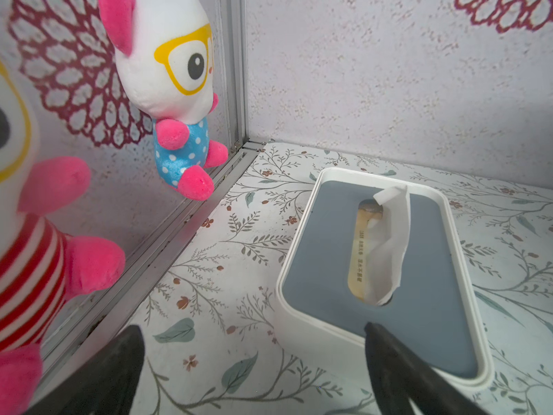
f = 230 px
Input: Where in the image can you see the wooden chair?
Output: I don't see a wooden chair.
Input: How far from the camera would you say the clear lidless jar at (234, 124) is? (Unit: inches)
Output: This image doesn't seem to have a clear lidless jar in it.
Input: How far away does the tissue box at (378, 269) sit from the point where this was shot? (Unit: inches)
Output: 6.7 in
